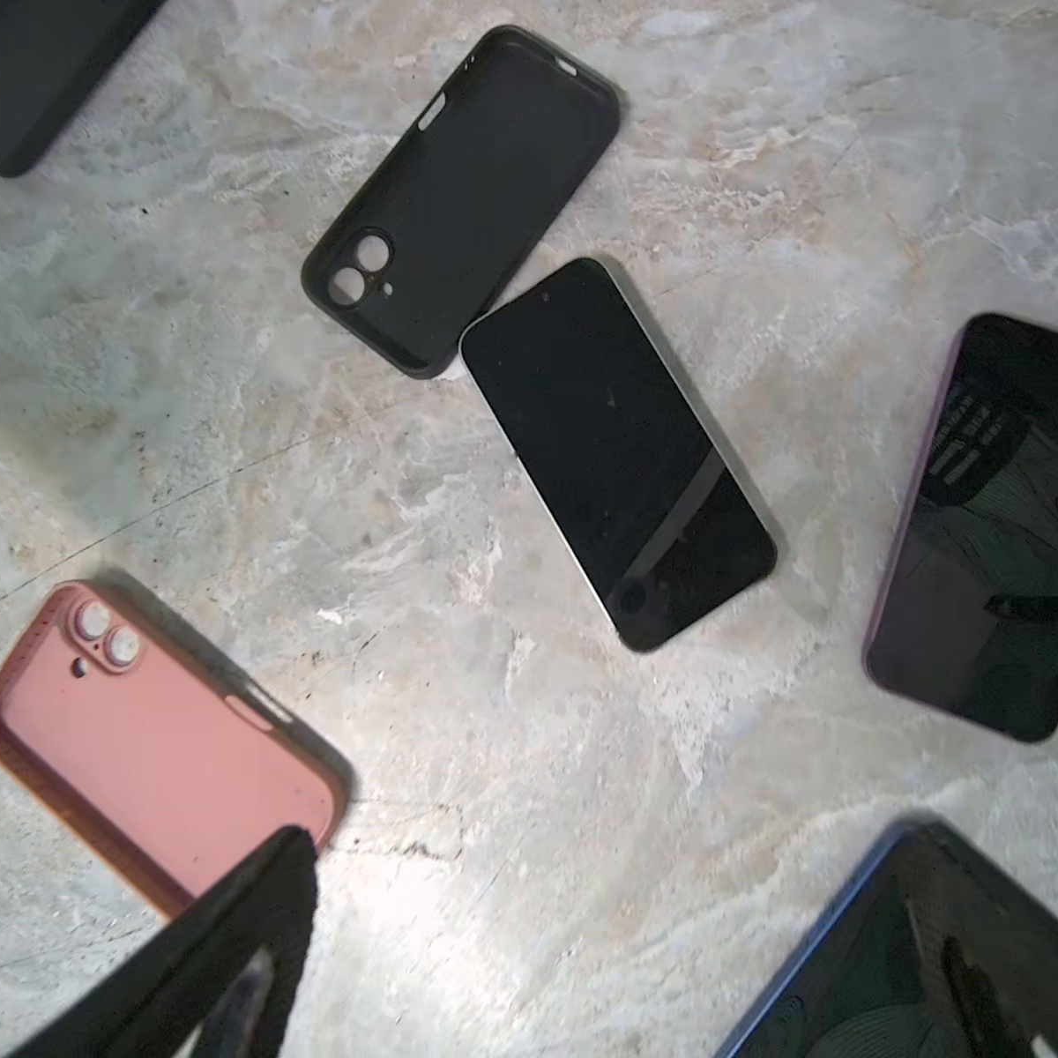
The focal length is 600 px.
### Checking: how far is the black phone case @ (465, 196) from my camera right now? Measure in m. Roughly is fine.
0.27 metres.

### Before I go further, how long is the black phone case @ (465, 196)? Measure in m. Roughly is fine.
0.15 metres.

